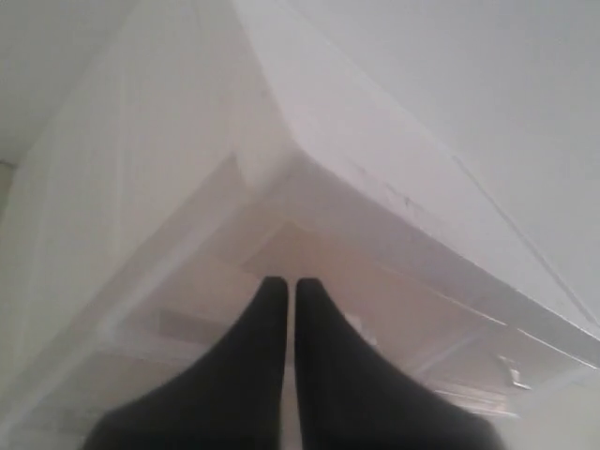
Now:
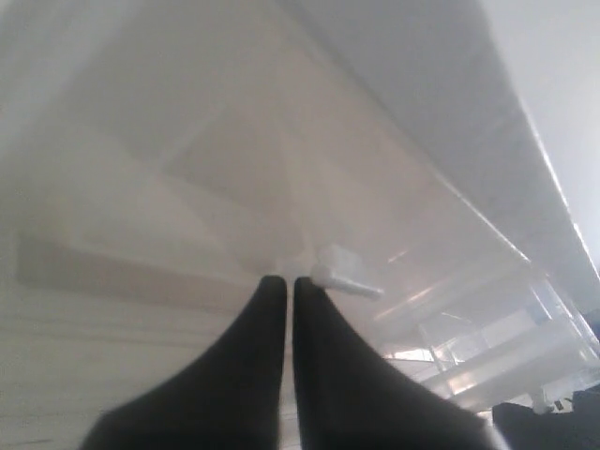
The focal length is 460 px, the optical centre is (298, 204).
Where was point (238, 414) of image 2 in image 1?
on the gripper
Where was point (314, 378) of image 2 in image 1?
on the gripper
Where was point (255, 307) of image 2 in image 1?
on the gripper
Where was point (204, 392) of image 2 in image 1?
on the gripper
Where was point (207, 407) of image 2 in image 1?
on the gripper
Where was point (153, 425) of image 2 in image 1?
on the gripper
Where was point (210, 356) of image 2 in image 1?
on the gripper
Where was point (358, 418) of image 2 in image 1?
on the gripper
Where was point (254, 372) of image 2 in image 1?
on the gripper
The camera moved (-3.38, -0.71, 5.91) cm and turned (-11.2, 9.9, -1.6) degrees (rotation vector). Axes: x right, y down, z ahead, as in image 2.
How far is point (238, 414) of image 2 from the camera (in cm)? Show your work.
Match in image 1: it moves with the camera, so can't triangulate
Depth by eye ≈ 5.8 cm
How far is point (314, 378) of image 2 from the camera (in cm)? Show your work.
Match in image 1: it moves with the camera, so can't triangulate
Depth by eye ≈ 7.0 cm
